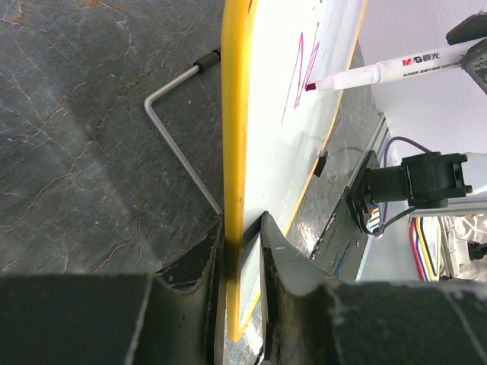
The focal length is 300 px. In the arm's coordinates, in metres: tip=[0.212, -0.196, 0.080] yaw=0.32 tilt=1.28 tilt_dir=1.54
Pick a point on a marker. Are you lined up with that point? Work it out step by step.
Marker: pixel (444, 58)
Where the gripper would land, going straight down: (156, 231)
Error right in the image ≈ 0.029 m
Error up in the image ≈ 0.065 m
Image right, in the arm's axes = (cos(yaw), sin(yaw)) = (cos(0.32), sin(0.32)) = (0.949, 0.315)
Image up, in the arm's axes = (-sin(yaw), cos(yaw)) = (-0.315, 0.949)
Move = error right × image right + error up × image up = 0.029 × (0.949, 0.315) + 0.065 × (-0.315, 0.949) = (0.007, 0.071) m
New position = tip + move = (0.212, -0.196) + (0.007, 0.071) = (0.219, -0.125) m
Distance to move = √(0.007² + 0.071²) = 0.071 m
Lined up (within 0.02 m)? 0.071 ≥ 0.02, so no
